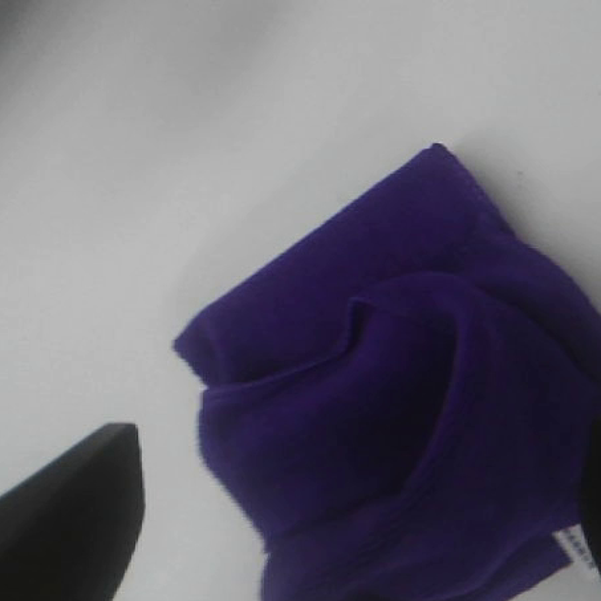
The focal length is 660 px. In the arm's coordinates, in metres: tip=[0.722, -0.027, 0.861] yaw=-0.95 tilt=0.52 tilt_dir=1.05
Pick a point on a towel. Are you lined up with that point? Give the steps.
Towel: at (411, 439)
Spot straight below the gripper: (415, 428)
Offset right in the image: about 0.000 m
Offset up in the image: about -0.004 m
Image right, in the arm's axes = (cos(yaw), sin(yaw)) = (cos(-0.95), sin(-0.95)) = (0.582, -0.813)
Image up, in the arm's axes = (-sin(yaw), cos(yaw)) = (0.813, 0.582)
Move = offset right * image right + offset up * image up = 0.000 * (0.582, -0.813) + (-0.004) * (0.813, 0.582) = (-0.003, -0.002) m
Target = tip + move = (0.722, -0.027) + (-0.003, -0.002) = (0.719, -0.029) m
Length of the move = sqrt((-0.003)^2 + (-0.002)^2) = 0.004 m
Lined up (within 0.02 m)? 0.004 < 0.02, so yes
